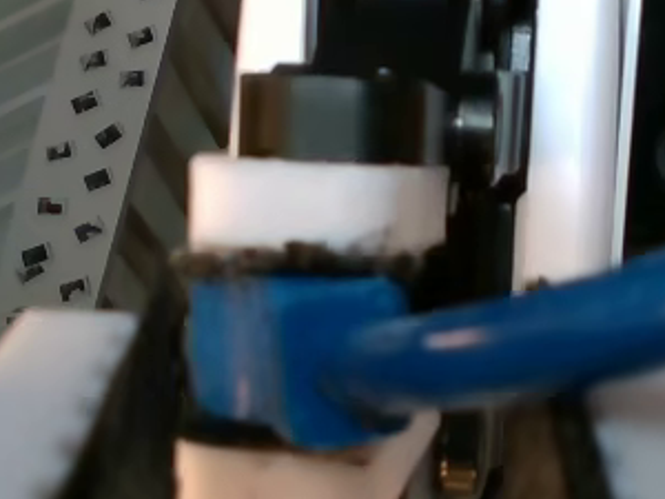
Query: I'm checking: point (34, 160) further than 2 meters from the camera? Answer yes or no.
Result: Yes
Query: Report the depth value at point (89, 293).
Result: From the lens, point (89, 293) is about 3.15 meters away.
Query: Point (83, 269) from point (34, 160), distance?
Result: In the real scene, point (83, 269) and point (34, 160) are separated by 0.28 meters, point to point.
